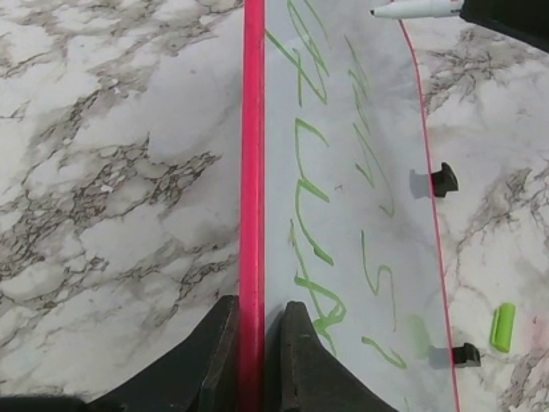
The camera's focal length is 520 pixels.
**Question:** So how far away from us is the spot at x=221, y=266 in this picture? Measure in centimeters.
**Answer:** Roughly 38.1 cm.

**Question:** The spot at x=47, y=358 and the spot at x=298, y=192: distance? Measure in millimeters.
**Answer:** Around 238 mm.

